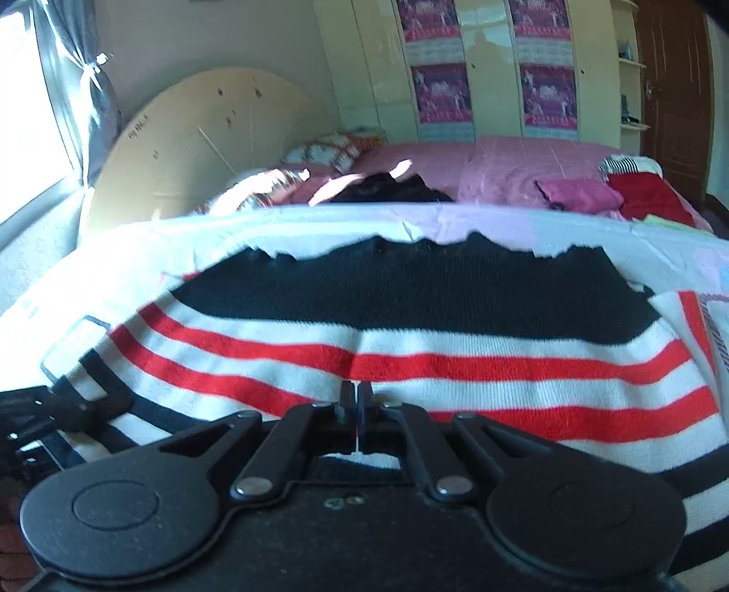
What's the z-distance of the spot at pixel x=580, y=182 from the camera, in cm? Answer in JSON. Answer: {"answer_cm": 84.9}
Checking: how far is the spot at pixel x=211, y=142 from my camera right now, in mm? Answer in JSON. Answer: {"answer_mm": 1276}
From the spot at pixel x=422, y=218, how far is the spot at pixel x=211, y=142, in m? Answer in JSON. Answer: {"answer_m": 1.343}
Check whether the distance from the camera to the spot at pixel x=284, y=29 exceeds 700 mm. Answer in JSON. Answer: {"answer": true}
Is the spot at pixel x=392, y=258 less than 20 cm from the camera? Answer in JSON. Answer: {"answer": false}
